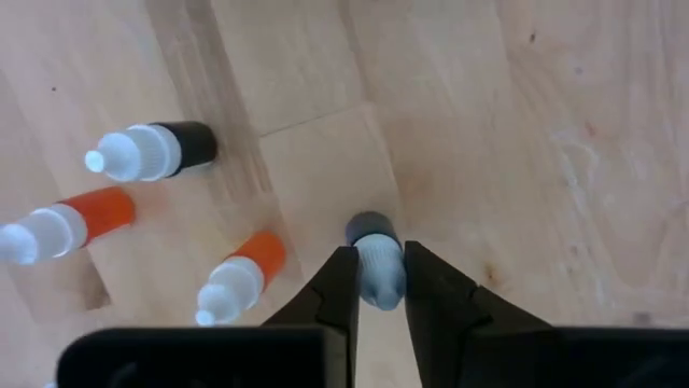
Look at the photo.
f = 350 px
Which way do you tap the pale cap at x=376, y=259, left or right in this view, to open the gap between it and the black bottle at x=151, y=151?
right
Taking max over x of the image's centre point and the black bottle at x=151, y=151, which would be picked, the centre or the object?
the centre
